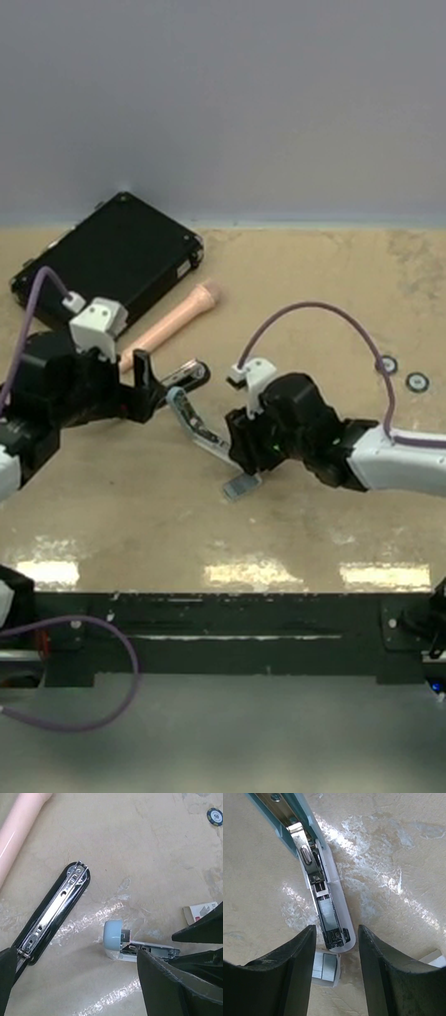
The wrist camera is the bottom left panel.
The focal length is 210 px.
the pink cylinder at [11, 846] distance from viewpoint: 270 millimeters
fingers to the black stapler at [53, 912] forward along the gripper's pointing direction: 102 millimeters
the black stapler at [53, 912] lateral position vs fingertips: left 35 millimeters
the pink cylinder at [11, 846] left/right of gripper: left
